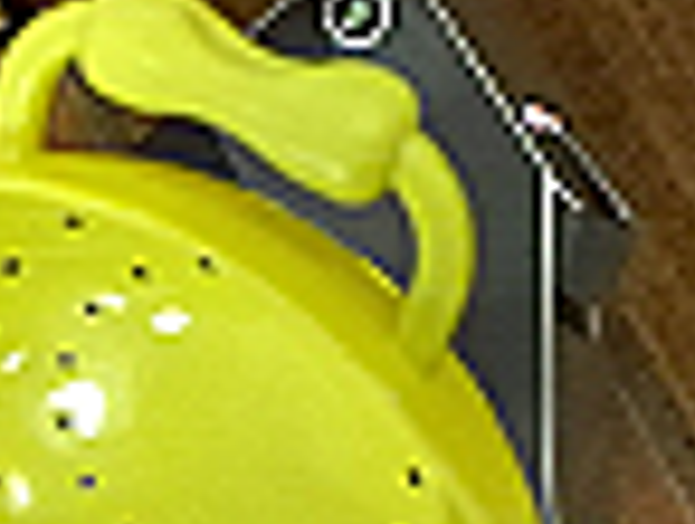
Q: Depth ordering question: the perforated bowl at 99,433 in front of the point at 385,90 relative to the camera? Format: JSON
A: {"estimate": false}
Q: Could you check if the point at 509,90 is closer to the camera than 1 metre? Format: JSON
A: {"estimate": true}
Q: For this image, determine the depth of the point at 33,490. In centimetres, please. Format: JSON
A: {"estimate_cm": 16.1}
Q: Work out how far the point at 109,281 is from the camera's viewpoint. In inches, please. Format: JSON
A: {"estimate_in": 6.0}
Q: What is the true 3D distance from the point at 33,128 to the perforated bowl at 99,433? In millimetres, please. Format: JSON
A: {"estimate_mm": 59}
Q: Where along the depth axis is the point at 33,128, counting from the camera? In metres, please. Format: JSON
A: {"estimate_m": 0.134}
